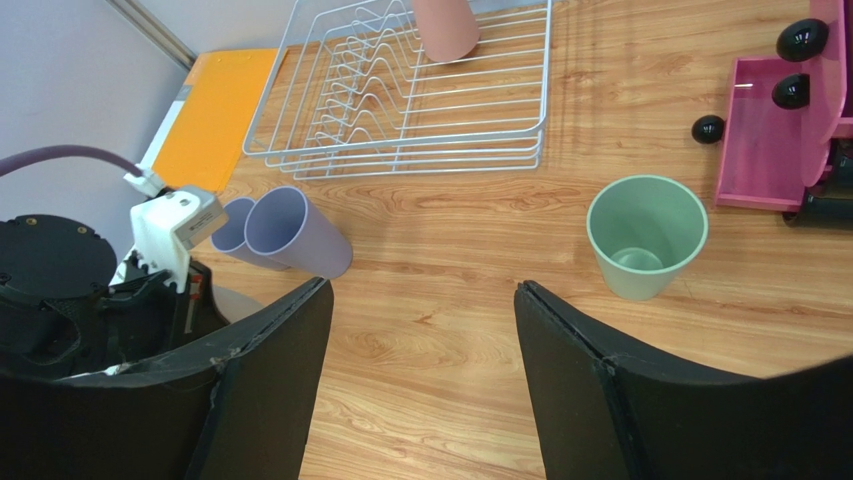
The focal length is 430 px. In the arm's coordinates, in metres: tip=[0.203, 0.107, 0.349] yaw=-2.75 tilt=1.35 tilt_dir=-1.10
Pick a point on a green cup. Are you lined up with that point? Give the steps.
Green cup: pixel (647, 217)
Where the gripper would land if lowered vertically: (536, 392)
Gap right in the image ≈ 0.127 m
Gap up in the image ≈ 0.145 m
Image right, in the arm's axes = (cos(yaw), sin(yaw)) = (cos(-2.75), sin(-2.75)) = (-0.924, -0.382)
Image up, in the arm's axes = (-sin(yaw), cos(yaw)) = (0.382, -0.924)
Move = gap right * image right + gap up * image up = 0.127 * (-0.924, -0.382) + 0.145 * (0.382, -0.924) = (-0.062, -0.182) m
Target = tip + move = (0.203, 0.107) + (-0.062, -0.182) = (0.141, -0.075) m
Distance to move = sqrt((-0.062)^2 + (-0.182)^2) = 0.192 m
Lined up (within 0.02 m)? 0.192 >= 0.02, so no
